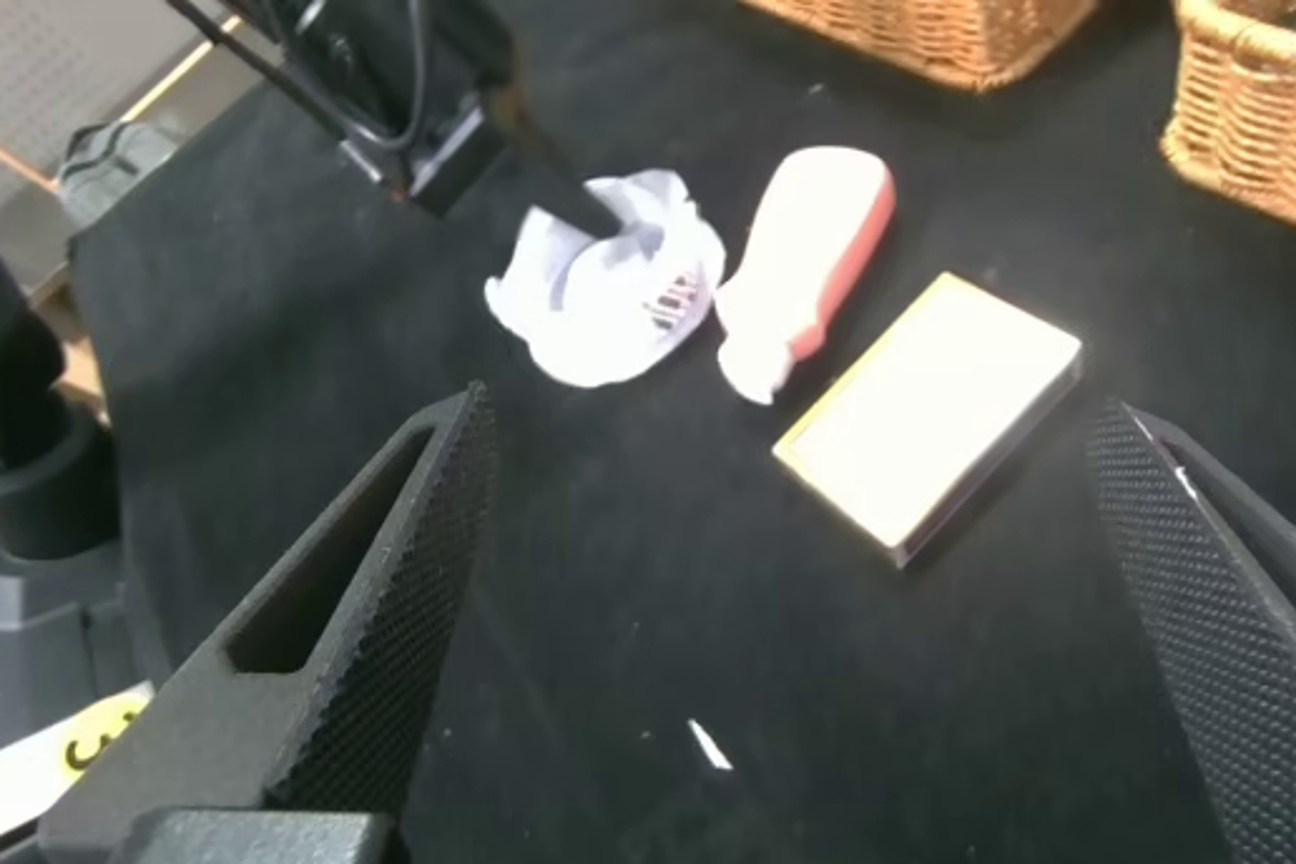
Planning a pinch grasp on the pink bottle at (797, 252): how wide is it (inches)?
Around 1.9 inches.
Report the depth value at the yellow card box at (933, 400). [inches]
Around 11.2 inches.
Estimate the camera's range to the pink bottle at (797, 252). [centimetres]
Around 32.7 centimetres.
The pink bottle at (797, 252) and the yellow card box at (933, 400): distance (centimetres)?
Around 8.8 centimetres.
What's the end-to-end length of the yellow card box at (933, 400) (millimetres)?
Around 96 millimetres.
